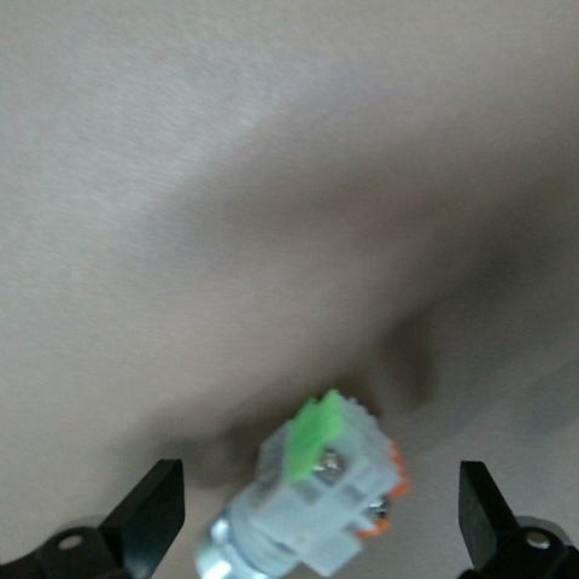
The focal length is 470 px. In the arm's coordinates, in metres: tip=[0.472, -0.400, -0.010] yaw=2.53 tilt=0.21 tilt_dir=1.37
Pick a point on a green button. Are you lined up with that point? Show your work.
Green button: pixel (311, 493)
Spot straight below the gripper: (323, 471)
Error right in the picture ~ -0.003 m
Error up in the picture ~ 0.020 m (as if seen from straight overhead; perspective puts the point's pixel below the landing spot)
Picture right, in the arm's axes = (cos(yaw), sin(yaw)) = (cos(2.53), sin(2.53)) = (-0.819, 0.574)
Picture up, in the arm's axes = (-sin(yaw), cos(yaw)) = (-0.574, -0.819)
Move = error right * picture right + error up * picture up = -0.003 * (-0.819, 0.574) + 0.020 * (-0.574, -0.819) = (-0.009, -0.018) m
Target = tip + move = (0.472, -0.400) + (-0.009, -0.018) = (0.463, -0.418) m
Length of the move = sqrt((-0.009)**2 + (-0.018)**2) = 0.02012 m
Lined up (within 0.02 m)? 0.02012 >= 0.02, so no
